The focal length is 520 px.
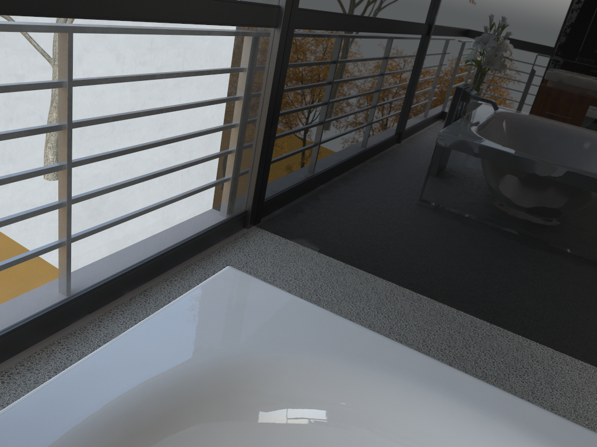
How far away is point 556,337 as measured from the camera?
216 cm

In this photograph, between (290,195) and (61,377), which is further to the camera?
(290,195)

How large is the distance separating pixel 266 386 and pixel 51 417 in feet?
1.24

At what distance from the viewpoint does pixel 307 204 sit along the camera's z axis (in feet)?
8.29

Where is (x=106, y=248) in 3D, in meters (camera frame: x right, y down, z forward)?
(-1.18, 0.19, 3.18)

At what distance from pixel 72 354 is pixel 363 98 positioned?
1.51 metres

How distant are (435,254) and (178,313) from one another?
1.48 m

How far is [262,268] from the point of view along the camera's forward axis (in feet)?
7.65

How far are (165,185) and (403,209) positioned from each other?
1.86 meters

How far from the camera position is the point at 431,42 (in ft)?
6.73

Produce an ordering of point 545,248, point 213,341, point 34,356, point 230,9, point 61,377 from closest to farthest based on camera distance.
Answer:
point 61,377, point 213,341, point 34,356, point 230,9, point 545,248

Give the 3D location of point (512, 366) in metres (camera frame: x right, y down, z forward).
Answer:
(0.83, 0.58, 2.02)

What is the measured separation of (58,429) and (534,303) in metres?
1.93

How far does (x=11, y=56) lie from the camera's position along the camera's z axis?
259 centimetres

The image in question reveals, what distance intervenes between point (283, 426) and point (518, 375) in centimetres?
131

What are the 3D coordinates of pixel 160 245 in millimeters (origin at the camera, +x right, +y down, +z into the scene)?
(-1330, 265, 4966)

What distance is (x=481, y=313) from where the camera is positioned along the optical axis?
2.28m

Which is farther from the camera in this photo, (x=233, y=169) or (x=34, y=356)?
(x=233, y=169)

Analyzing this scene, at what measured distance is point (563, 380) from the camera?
1.99 metres

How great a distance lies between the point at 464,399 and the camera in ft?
3.36

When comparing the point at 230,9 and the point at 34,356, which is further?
the point at 230,9

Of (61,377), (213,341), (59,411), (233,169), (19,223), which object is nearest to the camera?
(59,411)

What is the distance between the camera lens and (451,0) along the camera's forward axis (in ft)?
6.47
